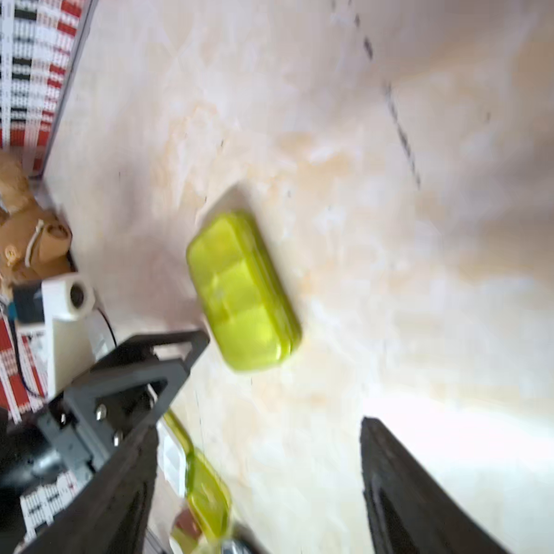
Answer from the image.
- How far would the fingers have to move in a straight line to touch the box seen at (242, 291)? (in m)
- 0.114 m
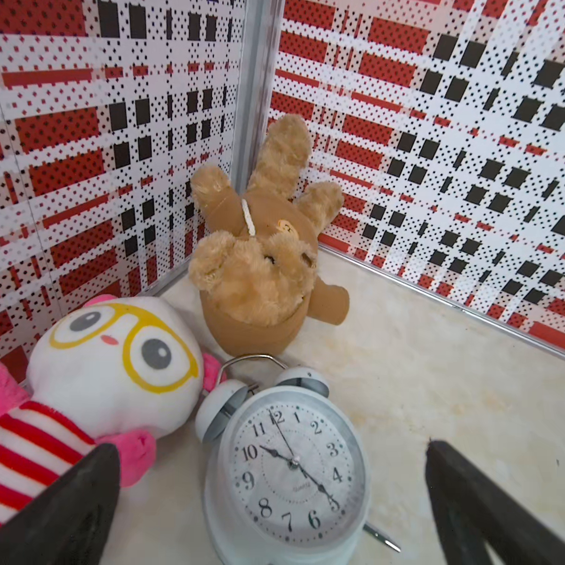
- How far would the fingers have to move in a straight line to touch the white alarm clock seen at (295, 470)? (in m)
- 0.138 m
